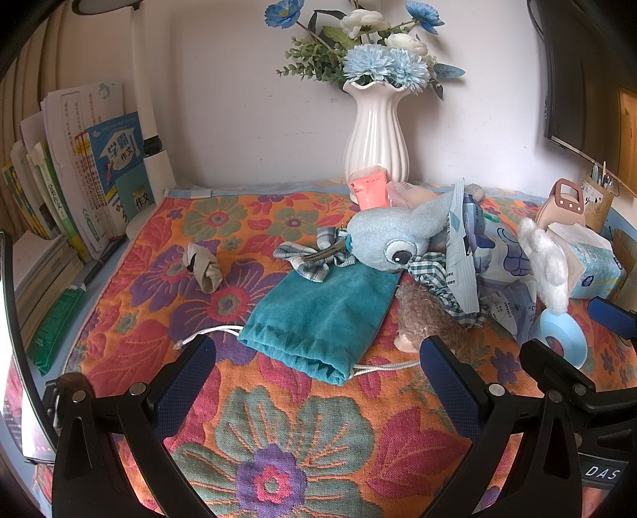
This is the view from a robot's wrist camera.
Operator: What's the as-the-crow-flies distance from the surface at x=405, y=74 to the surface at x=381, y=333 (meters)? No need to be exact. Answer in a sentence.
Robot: As the crow flies, the surface at x=405, y=74 to the surface at x=381, y=333 is 0.27 metres.
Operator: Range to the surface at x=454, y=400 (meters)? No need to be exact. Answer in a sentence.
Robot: The distance between the camera and the surface at x=454, y=400 comes out to 0.07 metres.
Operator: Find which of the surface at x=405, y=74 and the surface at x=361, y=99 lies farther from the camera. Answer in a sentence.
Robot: Of the surface at x=405, y=74 and the surface at x=361, y=99, the camera is farther from the surface at x=361, y=99.
